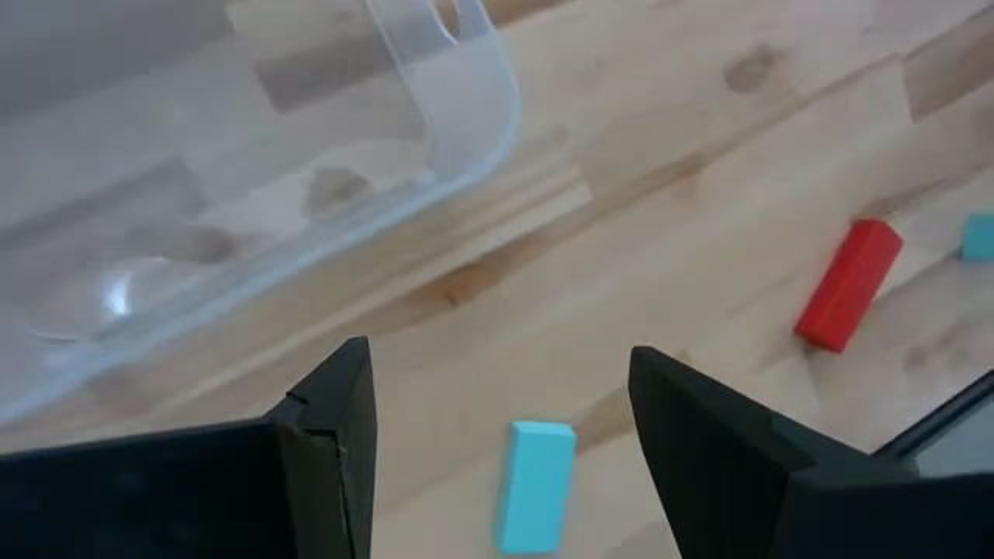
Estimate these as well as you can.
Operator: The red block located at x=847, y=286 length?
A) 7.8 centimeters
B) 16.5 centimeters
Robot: A) 7.8 centimeters
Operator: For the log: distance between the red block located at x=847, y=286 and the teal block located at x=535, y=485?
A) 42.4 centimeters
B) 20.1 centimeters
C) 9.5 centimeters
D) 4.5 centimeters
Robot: B) 20.1 centimeters
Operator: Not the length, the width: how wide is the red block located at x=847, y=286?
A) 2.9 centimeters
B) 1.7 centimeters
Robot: A) 2.9 centimeters
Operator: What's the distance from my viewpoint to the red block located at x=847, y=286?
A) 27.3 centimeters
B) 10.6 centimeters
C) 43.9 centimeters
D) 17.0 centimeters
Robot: A) 27.3 centimeters
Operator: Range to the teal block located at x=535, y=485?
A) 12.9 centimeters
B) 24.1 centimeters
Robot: B) 24.1 centimeters
